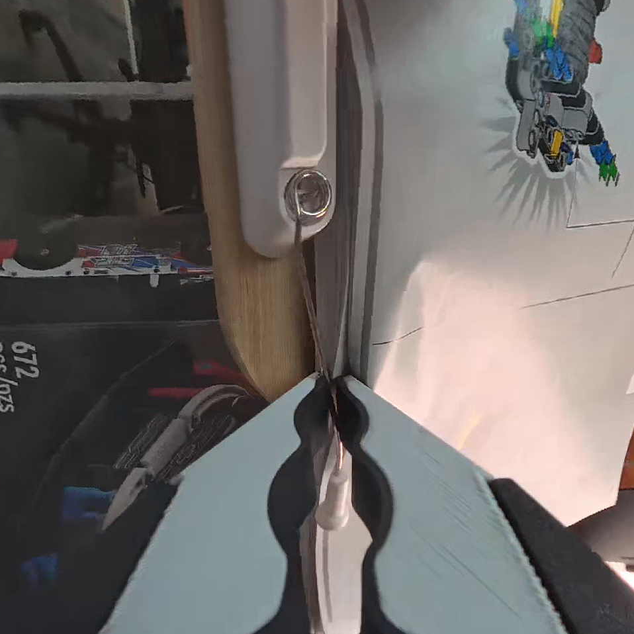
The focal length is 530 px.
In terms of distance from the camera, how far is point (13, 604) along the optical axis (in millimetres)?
253

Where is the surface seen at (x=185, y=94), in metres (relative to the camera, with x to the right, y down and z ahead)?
(-0.037, -0.060, 0.174)

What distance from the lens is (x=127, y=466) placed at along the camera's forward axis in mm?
249

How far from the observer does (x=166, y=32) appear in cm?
143.7

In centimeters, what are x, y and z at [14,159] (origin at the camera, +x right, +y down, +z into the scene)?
(-90.8, -43.6, 179.1)

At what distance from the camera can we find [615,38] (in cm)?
15.9

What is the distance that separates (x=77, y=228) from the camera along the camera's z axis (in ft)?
0.933

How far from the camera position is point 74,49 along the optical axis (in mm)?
2481

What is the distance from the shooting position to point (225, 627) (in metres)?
0.063

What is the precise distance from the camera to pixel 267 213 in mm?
124

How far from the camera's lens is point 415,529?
0.079 meters
